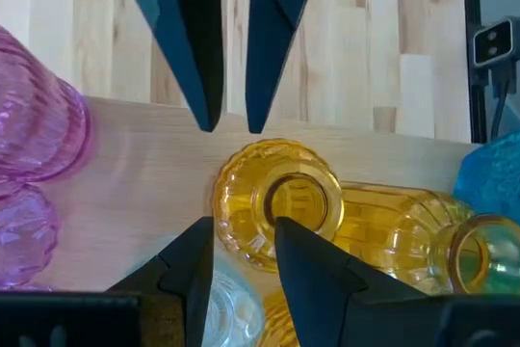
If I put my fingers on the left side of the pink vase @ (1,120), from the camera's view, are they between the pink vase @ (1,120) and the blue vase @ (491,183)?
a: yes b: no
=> b: no
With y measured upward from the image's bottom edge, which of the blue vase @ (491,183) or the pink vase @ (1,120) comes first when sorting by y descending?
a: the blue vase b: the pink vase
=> b: the pink vase
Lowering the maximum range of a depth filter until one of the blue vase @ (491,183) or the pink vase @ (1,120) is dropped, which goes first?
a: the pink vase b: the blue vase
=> b: the blue vase
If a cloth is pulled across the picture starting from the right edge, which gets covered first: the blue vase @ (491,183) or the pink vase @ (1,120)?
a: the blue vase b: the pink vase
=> a: the blue vase
